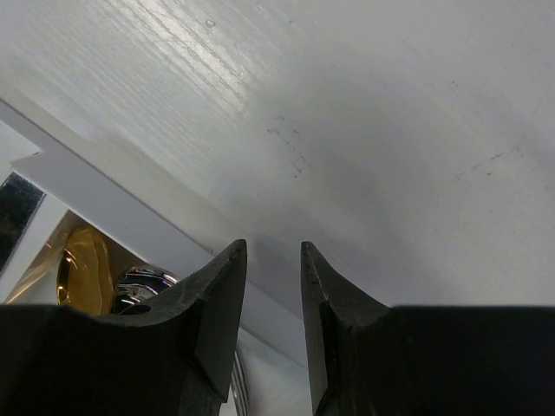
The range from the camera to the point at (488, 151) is 15.7 centimeters.
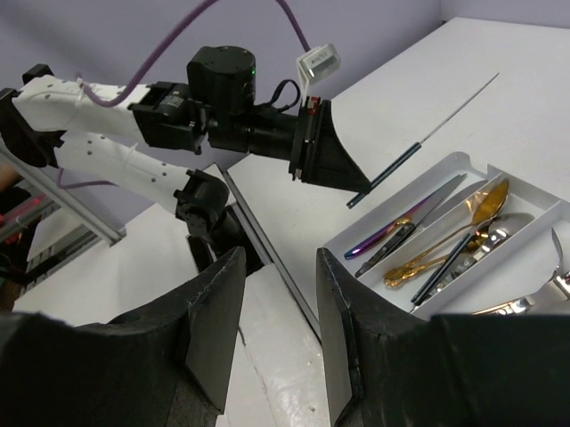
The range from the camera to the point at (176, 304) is 8.5 centimeters.
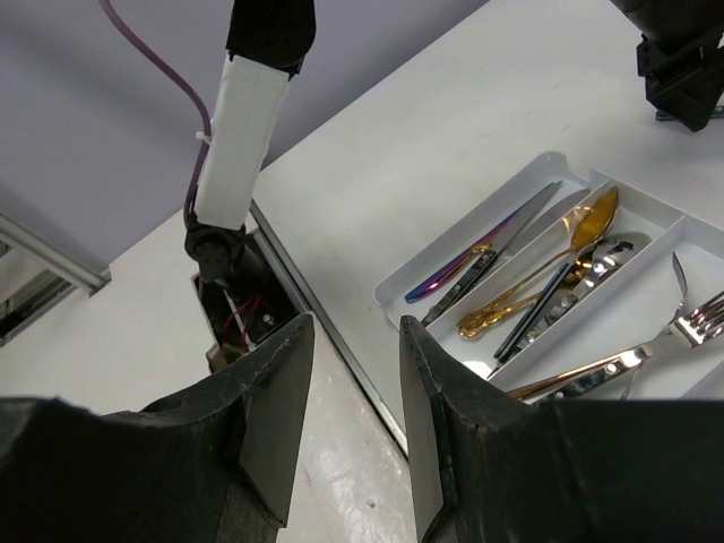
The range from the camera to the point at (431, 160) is 61.8 centimeters.
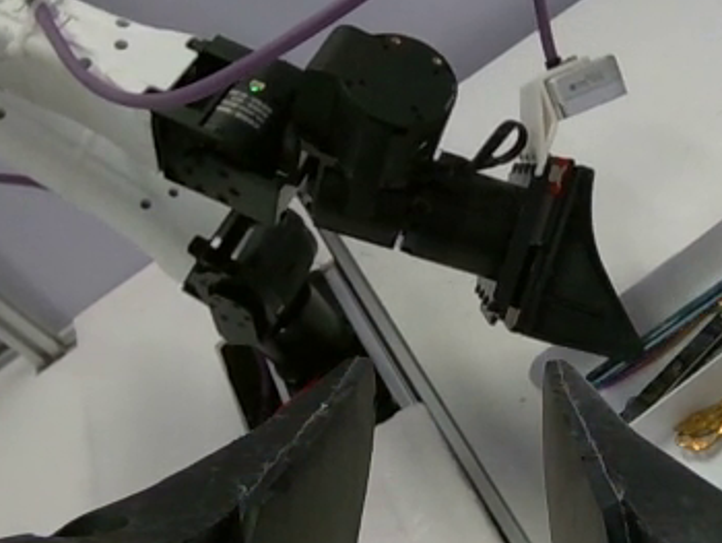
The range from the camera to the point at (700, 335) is 47.1 centimeters.
